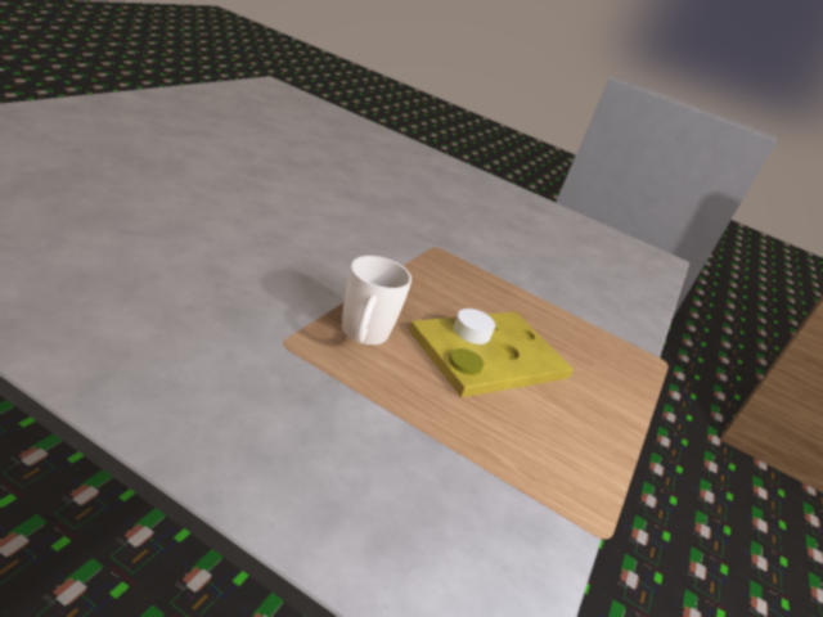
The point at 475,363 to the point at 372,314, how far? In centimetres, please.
14 cm
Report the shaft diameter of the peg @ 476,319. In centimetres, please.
5 cm
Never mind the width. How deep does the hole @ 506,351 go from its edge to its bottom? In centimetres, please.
1 cm
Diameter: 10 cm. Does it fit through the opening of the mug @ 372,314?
No
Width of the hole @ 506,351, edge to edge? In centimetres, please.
4 cm
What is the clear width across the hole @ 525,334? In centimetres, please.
3 cm
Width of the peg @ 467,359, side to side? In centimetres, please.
4 cm
